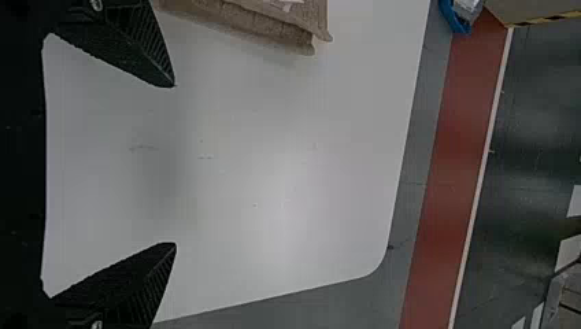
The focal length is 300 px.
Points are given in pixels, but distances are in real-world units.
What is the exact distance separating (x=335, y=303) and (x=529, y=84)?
297.5cm

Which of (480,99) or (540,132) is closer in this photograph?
(480,99)

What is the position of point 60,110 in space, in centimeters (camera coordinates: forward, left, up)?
(18.7, 14.8, 3.4)

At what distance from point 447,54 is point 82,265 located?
87.73 inches

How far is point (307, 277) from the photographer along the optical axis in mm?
333

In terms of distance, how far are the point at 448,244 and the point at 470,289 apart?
0.852m

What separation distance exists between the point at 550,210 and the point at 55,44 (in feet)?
18.624

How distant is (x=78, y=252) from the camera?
0.204 m

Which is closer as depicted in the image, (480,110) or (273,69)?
(273,69)

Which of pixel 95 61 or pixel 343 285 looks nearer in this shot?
pixel 95 61

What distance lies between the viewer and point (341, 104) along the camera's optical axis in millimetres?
324

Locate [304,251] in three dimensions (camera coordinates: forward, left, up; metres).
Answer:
(0.325, -0.011, -0.097)

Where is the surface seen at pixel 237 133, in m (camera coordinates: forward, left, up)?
(0.260, 0.050, 0.026)

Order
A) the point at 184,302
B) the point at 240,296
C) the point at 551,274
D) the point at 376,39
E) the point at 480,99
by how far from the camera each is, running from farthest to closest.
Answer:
the point at 551,274 > the point at 480,99 > the point at 376,39 > the point at 240,296 > the point at 184,302

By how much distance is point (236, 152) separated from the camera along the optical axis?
0.262m

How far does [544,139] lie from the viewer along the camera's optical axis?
3.570 metres

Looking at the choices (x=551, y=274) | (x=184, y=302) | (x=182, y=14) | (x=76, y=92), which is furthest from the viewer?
(x=551, y=274)

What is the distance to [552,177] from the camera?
13.435 ft

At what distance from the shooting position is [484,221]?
2.788m

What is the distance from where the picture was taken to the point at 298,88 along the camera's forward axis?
0.289 m

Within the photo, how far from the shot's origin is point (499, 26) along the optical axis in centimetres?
235.1

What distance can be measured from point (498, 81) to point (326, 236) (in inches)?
111.53

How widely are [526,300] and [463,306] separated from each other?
93.06 inches
